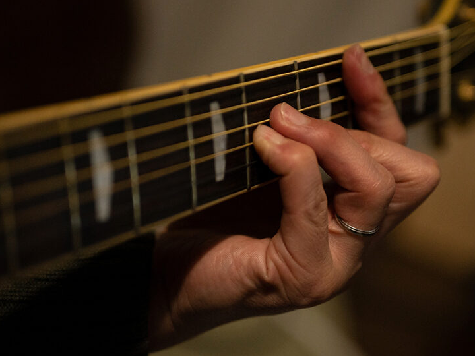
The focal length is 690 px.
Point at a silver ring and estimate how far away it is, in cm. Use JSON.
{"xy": [355, 229], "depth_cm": 31.2}
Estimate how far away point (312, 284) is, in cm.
30.5
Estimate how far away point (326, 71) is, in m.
0.315
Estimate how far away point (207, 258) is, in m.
0.320
